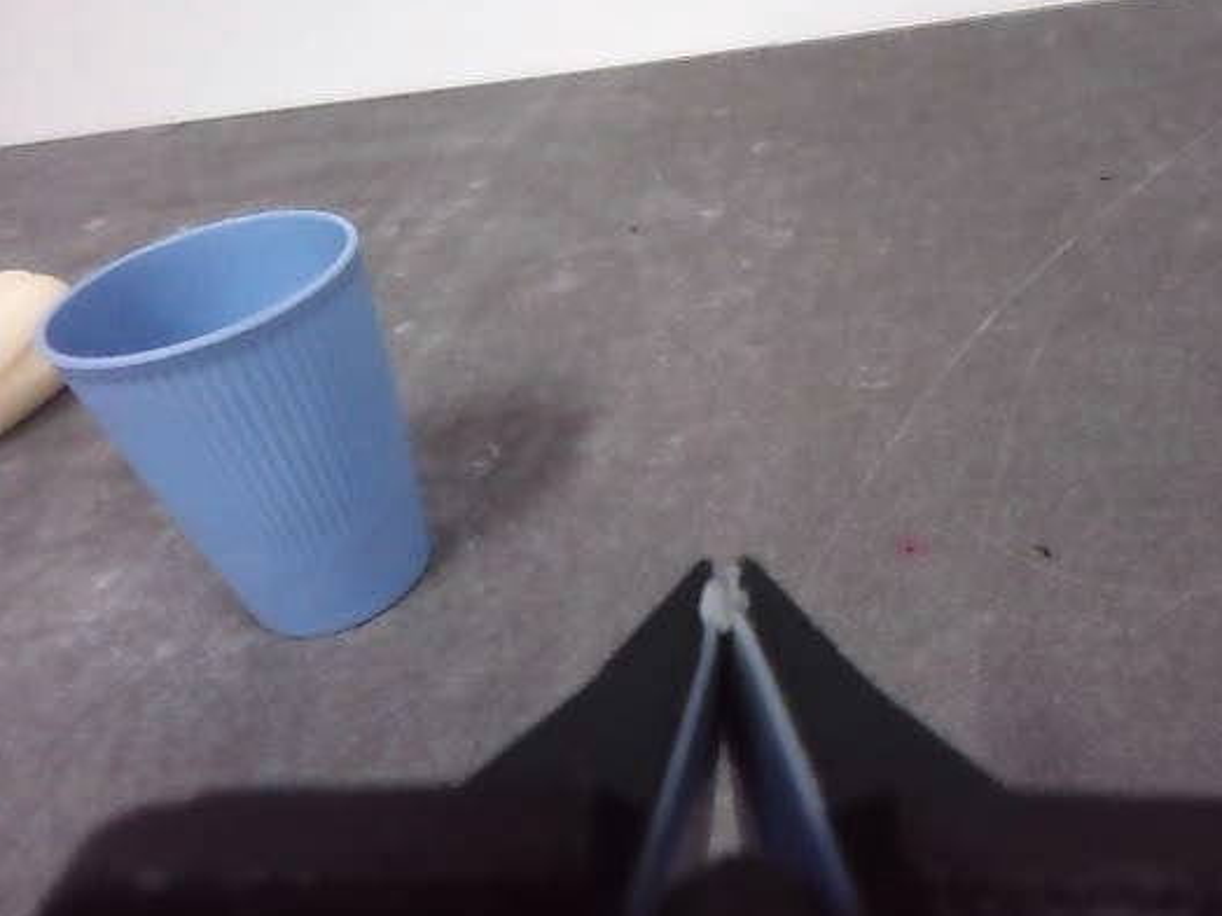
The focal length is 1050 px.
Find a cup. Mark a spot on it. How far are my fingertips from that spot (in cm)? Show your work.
Where the fingertips would meet: pixel (725, 585), depth ≈ 13.4 cm
Cup: pixel (246, 424), depth ≈ 27.1 cm
Ahead = object depth - fingertip depth = 27.1 - 13.4 = 13.7 cm
Right of the fingertips ≈ -12.3 cm
Down from the fingertips ≈ -1.5 cm
Distance = sqrt(ahead^2 + right^2 + down^2) = sqrt(13.7^2 + (-12.3)^2 + (-1.5)^2) = 18.5 cm
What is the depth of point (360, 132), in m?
0.72
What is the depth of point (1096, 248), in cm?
42.1
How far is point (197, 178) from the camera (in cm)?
69.8
